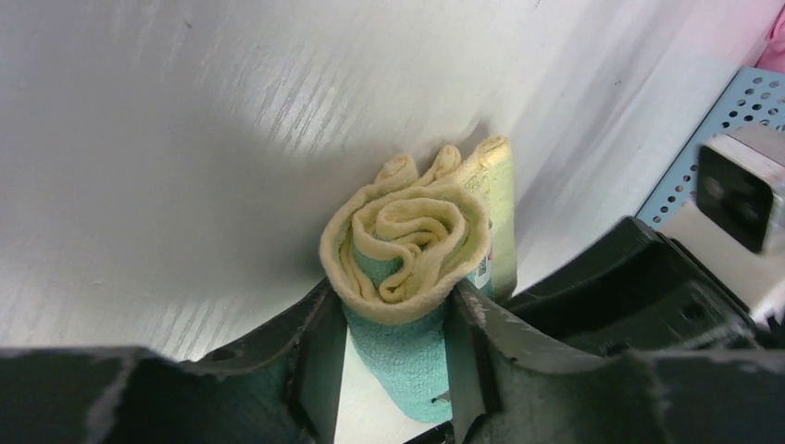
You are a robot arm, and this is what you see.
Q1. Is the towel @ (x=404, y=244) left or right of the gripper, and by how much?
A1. Right by 4 mm

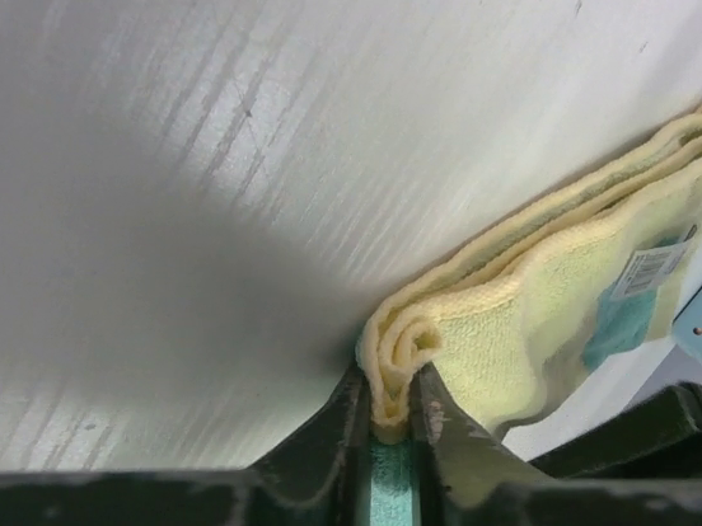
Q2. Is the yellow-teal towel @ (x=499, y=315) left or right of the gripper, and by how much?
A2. Right by 30 mm

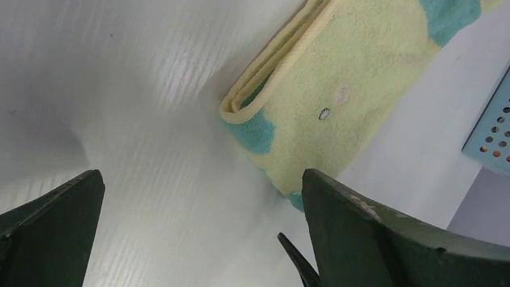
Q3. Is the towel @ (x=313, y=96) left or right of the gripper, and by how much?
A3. Right by 69 mm

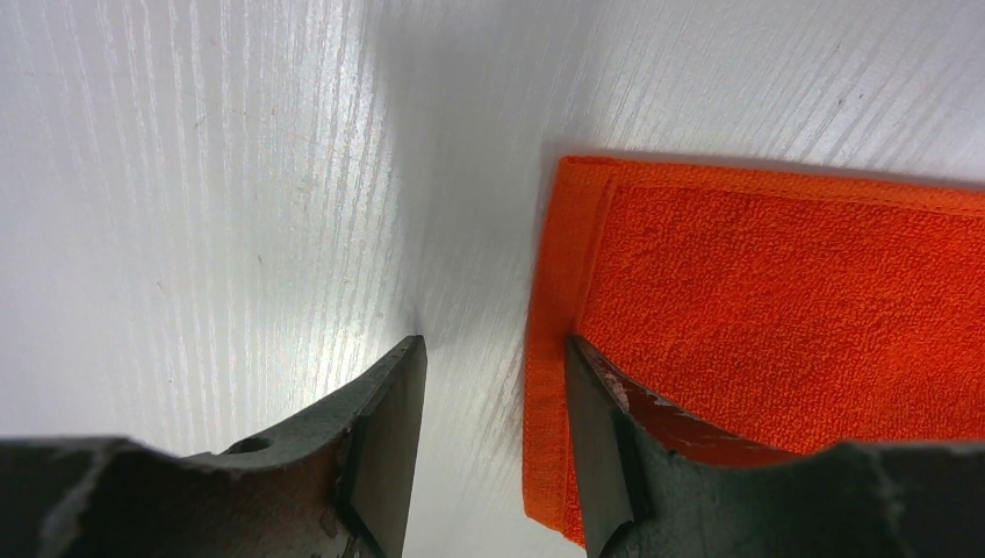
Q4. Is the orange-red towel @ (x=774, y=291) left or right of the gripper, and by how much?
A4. Right by 75 mm

